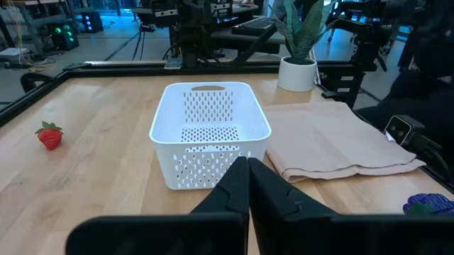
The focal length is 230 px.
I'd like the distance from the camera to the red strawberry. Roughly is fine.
37 centimeters
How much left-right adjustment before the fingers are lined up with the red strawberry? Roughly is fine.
30 centimeters left
